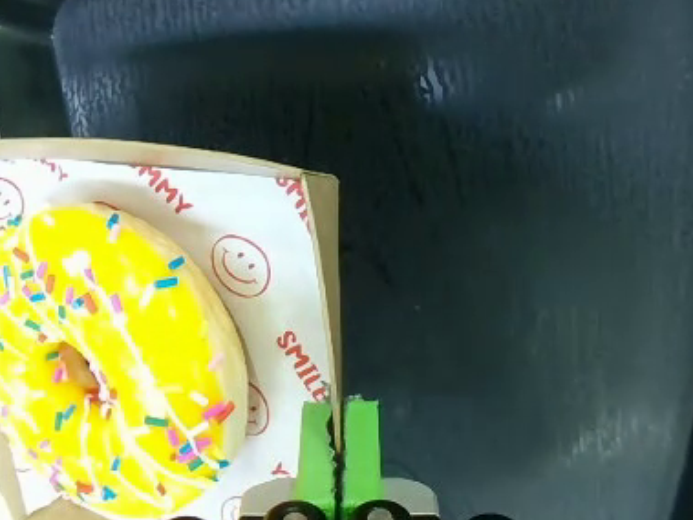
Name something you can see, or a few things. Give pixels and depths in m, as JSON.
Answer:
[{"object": "black tray", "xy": [564, 174], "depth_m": 0.219}]

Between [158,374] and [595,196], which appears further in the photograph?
[595,196]

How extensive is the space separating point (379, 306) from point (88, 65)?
0.479 feet

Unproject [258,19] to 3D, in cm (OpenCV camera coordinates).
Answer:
(-3.0, -8.2, 21.6)

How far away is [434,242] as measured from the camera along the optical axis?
9.41 inches

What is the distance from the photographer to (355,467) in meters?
0.117

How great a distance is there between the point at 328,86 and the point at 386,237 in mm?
58

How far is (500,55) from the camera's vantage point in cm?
20.7

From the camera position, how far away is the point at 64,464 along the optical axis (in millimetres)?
162

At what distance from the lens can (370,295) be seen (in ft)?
0.827

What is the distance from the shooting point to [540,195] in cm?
22.4

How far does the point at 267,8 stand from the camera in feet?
0.703

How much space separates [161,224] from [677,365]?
0.204 m

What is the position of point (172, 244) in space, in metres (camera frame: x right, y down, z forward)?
(-0.039, -0.004, 0.146)

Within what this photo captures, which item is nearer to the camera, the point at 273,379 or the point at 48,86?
the point at 273,379

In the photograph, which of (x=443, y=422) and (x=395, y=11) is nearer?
(x=395, y=11)

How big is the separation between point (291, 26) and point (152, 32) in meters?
0.053

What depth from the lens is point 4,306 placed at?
0.153m
